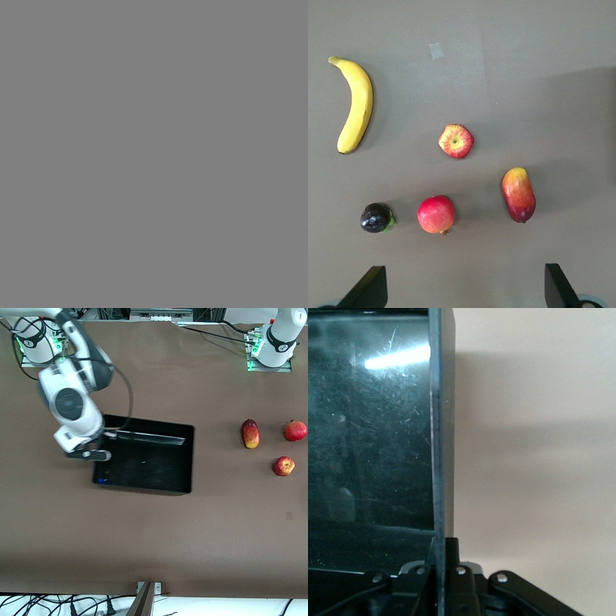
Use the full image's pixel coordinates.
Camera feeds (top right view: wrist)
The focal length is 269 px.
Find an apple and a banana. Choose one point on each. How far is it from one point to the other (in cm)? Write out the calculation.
Apple: pixel (456, 140), depth ≈ 51.9 cm
Banana: pixel (356, 104), depth ≈ 52.5 cm
Offset in the image plane ≈ 20.9 cm
Depth offset = 52.5 - 51.9 = 0.6 cm
Distance = √(offset in the image plane² + depth offset²) = √(20.9² + 0.6²) = 20.9 cm
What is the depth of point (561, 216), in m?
0.628
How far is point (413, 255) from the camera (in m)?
0.633
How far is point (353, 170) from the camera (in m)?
0.584
